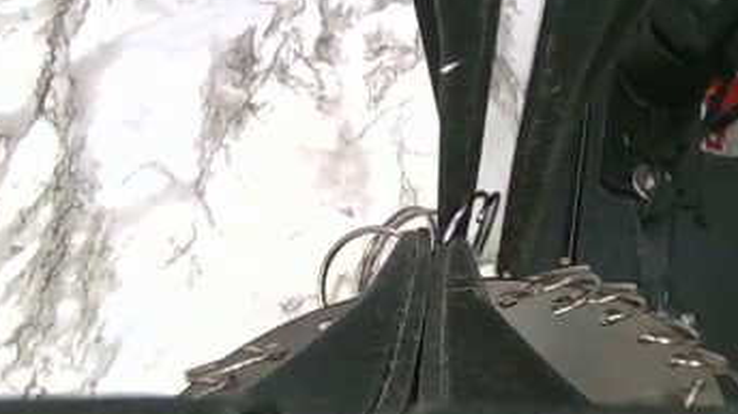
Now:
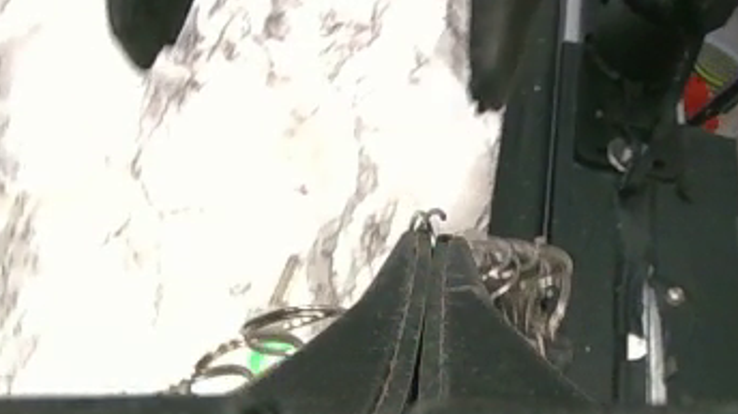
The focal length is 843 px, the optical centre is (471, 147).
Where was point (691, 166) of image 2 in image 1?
[711, 195]
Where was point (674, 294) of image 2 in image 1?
[687, 319]
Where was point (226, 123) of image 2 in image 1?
[280, 146]
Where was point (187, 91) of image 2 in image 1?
[245, 113]
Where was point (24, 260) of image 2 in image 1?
[102, 276]
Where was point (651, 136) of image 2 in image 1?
[674, 165]
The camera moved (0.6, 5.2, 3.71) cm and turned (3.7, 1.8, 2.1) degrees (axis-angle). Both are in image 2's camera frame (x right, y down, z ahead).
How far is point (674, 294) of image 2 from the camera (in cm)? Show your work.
In image 1: (687, 319)
Lens distortion: small
Corrected for the turn = (687, 319) rotated by (-3.7, -1.8, -2.1) degrees = (669, 367)
Shift in y = 367 - 294 = 73 px
Pixels from centre = 367 - 147 = 220 px
Depth = (focal length * move down - pixels from centre * move ahead) / shift = (843 * 5.2 - 220 * 3.71) / 73 = (4383.6 - 816.2) / 73 = 3567.4 / 73 = 48.9 cm
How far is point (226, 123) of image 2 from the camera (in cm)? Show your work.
In image 1: (280, 146)
Lens distortion: small
Corrected for the turn = (280, 146) rotated by (-3.7, -1.8, -2.1) degrees = (253, 208)
Shift in y = 208 - 123 = 85 px
Pixels from centre = 208 - 147 = 61 px
Depth = (focal length * move down - pixels from centre * move ahead) / shift = (843 * 5.2 - 61 * 3.71) / 85 = (4383.6 - 226.31) / 85 = 4157.29 / 85 = 48.9 cm
